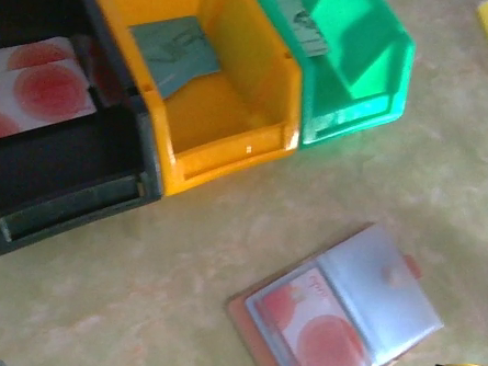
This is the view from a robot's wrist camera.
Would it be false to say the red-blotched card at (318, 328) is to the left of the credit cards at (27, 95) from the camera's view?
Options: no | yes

yes

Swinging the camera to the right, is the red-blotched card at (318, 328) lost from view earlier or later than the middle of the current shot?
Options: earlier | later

later

